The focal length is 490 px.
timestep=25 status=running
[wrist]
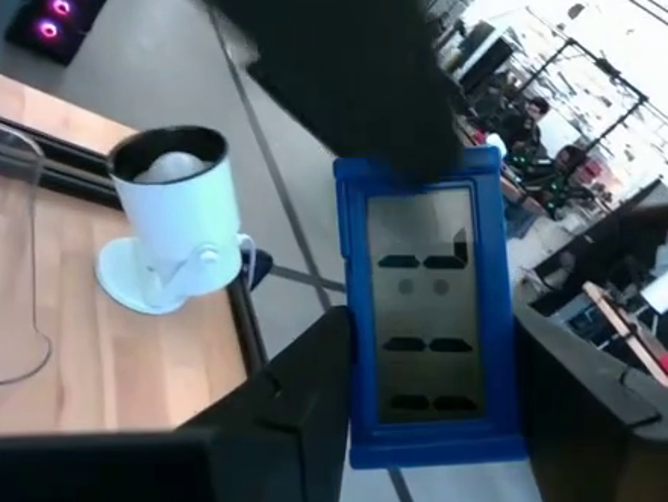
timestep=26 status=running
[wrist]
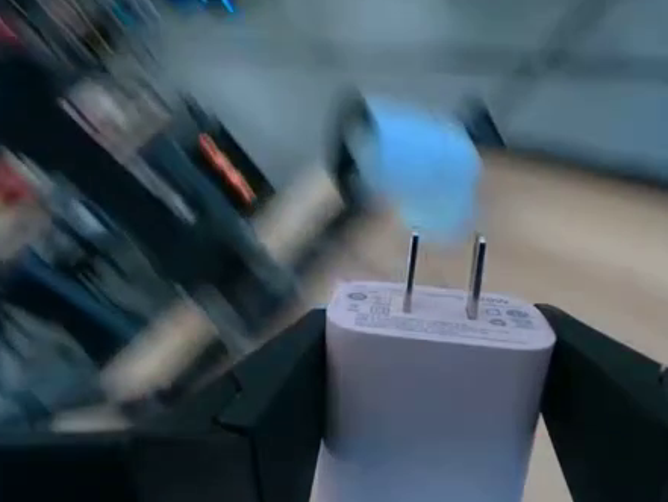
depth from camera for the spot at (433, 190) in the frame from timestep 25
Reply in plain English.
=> The spot at (433, 190) in the frame from timestep 25 appears at a camera distance of 0.100 m.
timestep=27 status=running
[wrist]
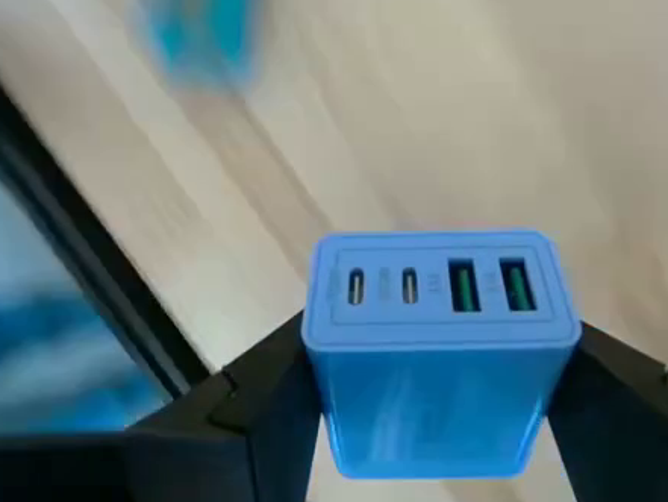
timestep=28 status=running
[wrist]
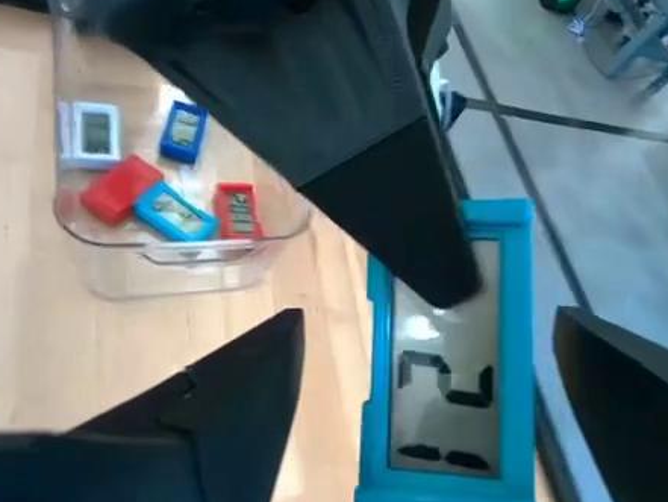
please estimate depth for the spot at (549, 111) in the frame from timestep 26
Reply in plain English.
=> The camera is separated from the spot at (549, 111) in the frame from timestep 26 by 1.969 m.
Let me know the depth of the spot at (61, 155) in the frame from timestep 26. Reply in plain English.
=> Looking through the camera, the spot at (61, 155) in the frame from timestep 26 is about 0.512 m away.
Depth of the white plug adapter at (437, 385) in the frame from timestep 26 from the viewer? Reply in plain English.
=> Relative to the camera, the white plug adapter at (437, 385) in the frame from timestep 26 sits at a depth of 0.085 m.
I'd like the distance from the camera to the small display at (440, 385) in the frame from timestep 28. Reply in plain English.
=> The distance from the camera to the small display at (440, 385) in the frame from timestep 28 is 0.100 m.
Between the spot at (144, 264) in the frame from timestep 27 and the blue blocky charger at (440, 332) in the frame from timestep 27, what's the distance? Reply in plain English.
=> The real-world distance between the spot at (144, 264) in the frame from timestep 27 and the blue blocky charger at (440, 332) in the frame from timestep 27 is approximately 0.194 m.
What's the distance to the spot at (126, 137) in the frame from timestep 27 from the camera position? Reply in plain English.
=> The image puts the spot at (126, 137) in the frame from timestep 27 at a depth of 0.227 m.
